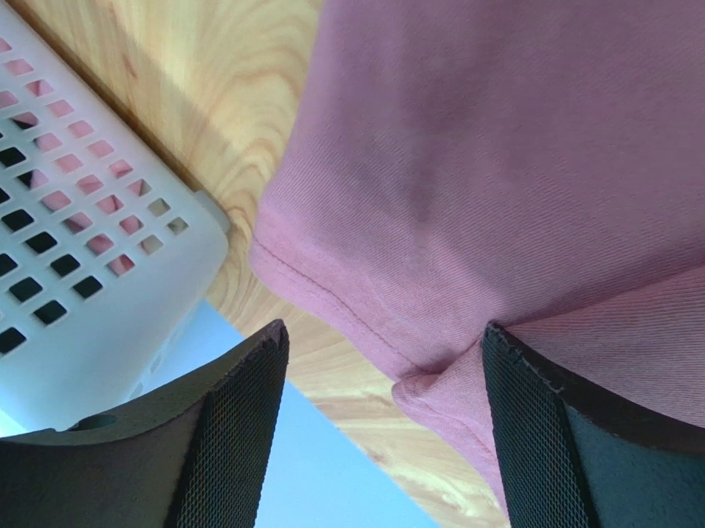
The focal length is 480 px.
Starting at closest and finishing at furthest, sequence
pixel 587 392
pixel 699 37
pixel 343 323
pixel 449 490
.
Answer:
1. pixel 699 37
2. pixel 587 392
3. pixel 343 323
4. pixel 449 490

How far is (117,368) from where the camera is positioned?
0.17 m

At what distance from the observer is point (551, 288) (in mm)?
115

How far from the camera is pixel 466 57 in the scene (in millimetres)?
91

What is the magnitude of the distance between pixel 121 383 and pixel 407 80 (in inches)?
5.58

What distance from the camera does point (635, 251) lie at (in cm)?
9.5

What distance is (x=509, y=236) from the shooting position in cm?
11.2

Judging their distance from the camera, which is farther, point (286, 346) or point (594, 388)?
point (286, 346)

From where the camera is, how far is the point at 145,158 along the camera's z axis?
0.20 meters

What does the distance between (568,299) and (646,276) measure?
0.02 m

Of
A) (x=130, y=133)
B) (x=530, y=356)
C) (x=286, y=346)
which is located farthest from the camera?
(x=130, y=133)

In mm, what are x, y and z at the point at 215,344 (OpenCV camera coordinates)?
(-107, 64, 386)

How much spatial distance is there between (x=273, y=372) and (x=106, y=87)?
0.15m

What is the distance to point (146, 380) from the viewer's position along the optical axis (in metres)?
0.21

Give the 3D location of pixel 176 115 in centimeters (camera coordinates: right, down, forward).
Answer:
(-6.6, -5.6, 18.7)

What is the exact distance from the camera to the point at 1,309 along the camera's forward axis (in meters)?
0.15

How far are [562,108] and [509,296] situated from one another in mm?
54

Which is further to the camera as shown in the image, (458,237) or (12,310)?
(12,310)

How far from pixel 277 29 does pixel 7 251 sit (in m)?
0.11

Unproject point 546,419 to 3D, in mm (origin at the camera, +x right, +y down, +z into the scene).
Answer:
(36, 29, 85)

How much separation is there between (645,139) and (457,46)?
0.04 meters

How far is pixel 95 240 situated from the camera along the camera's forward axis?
0.583 ft

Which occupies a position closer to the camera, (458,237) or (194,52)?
(458,237)
